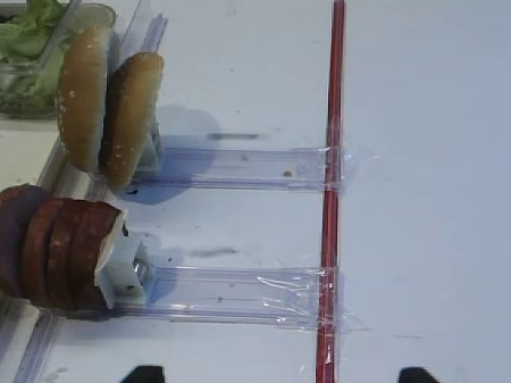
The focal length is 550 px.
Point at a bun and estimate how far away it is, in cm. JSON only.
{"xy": [91, 57], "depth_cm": 31.5}
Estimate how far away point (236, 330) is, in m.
0.33
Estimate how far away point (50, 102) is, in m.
0.43
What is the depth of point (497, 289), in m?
0.34
